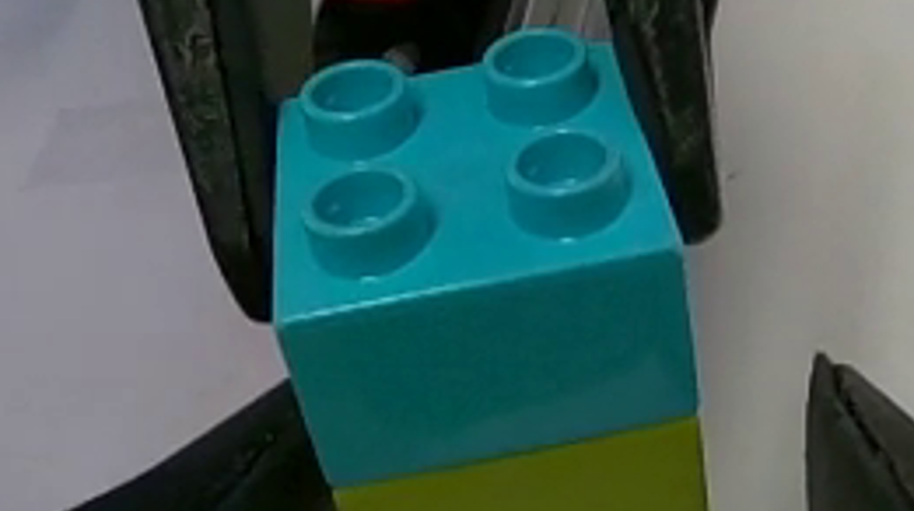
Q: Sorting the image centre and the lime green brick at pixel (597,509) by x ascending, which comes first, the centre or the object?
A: the centre
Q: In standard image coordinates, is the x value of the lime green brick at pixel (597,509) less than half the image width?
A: no
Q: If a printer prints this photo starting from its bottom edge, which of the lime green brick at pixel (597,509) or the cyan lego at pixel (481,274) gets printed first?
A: the lime green brick
